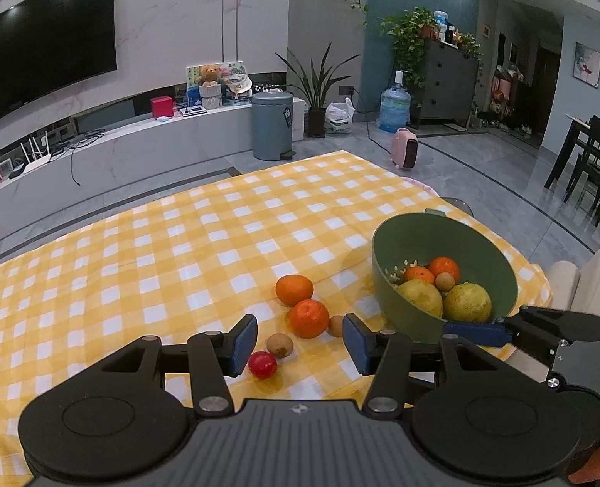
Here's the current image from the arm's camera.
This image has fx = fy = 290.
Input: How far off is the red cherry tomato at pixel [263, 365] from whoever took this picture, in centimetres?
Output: 26.7 centimetres
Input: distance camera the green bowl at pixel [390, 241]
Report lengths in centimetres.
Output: 37.8 centimetres
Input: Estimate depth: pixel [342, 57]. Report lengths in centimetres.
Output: 204.1 centimetres
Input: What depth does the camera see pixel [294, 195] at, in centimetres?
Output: 56.4 centimetres
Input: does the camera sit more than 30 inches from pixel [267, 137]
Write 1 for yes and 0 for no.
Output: 1
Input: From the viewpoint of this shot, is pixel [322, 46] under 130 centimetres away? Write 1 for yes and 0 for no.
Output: 0
